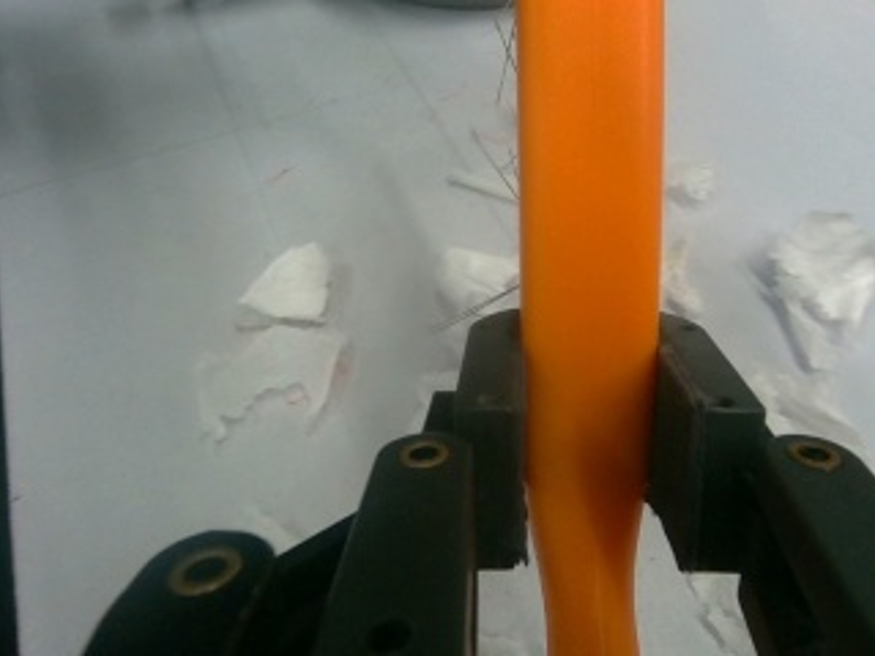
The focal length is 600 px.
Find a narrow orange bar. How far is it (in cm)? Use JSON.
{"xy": [589, 39], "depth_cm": 8.1}
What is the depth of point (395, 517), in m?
0.061
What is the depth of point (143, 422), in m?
0.211
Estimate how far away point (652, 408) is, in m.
0.093
